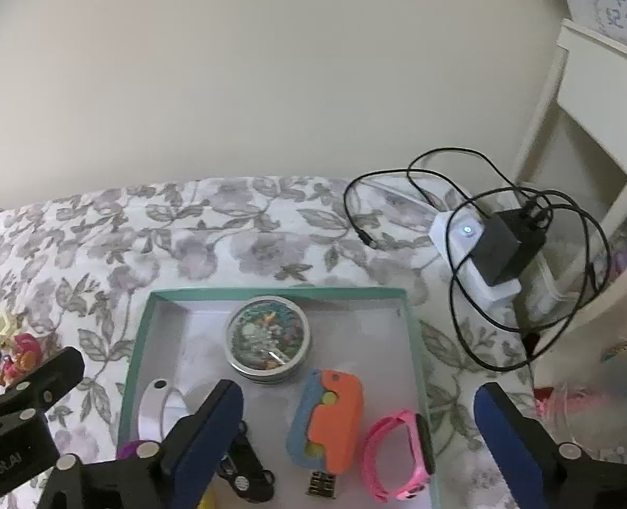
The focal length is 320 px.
Please report the distance between the lens and the point at (348, 459).
A: 3.4 in B: 6.8 in C: 13.5 in D: 26.8 in
=> B
Is the camera more than 8 in away from the point at (378, 133)?
A: No B: Yes
=> B
Checking: how far is the point at (451, 224) from my camera right now?
A: 12.5 in B: 4.6 in C: 20.8 in D: 7.6 in
=> A
what is distance between the point at (96, 208) and the point at (348, 459)
A: 100.4 in B: 18.7 in C: 57.3 in D: 32.7 in
=> B
distance from camera to the point at (181, 55)?
A: 13.2 in B: 6.4 in
=> A
What distance is the point at (466, 439) from the camera at?
A: 8.0 in B: 17.0 in
=> A
Estimate the camera's range to the point at (96, 208).
A: 11.5 in B: 8.1 in C: 16.2 in
=> C
Kindly provide the distance between the point at (451, 224) and the point at (497, 143).
A: 3.5 in B: 7.6 in
=> B
